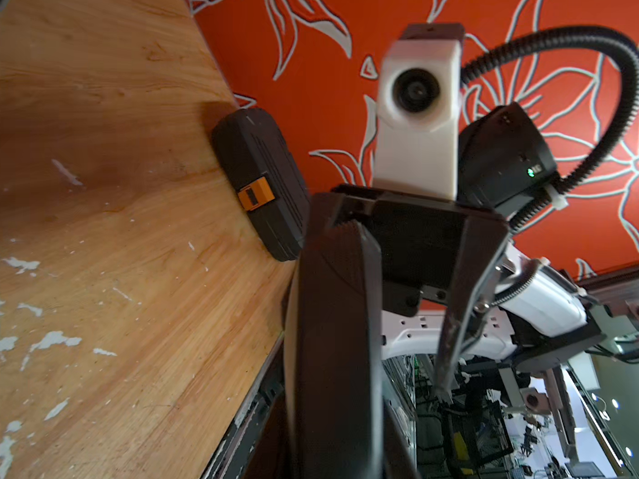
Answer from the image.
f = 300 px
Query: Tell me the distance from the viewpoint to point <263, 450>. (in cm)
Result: Roughly 7.2 centimeters.
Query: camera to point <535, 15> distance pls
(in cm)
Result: 50.2 centimeters or so.
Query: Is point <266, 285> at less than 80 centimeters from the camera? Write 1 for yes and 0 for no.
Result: 1
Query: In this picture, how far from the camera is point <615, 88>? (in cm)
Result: Looks like 50.5 centimeters.
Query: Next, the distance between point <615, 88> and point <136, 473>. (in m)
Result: That's roughly 0.816 meters.
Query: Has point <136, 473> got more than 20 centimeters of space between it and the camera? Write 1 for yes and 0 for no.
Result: 1
